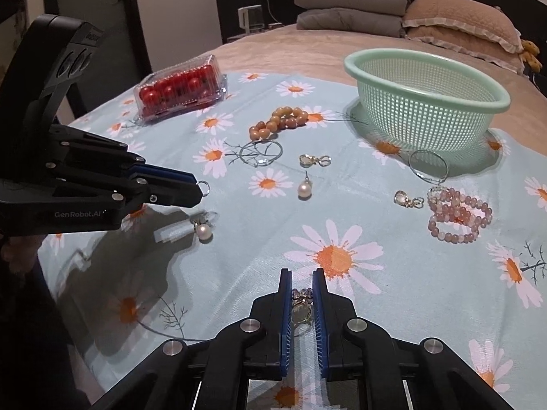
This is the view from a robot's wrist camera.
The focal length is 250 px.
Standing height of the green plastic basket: 7.8 cm
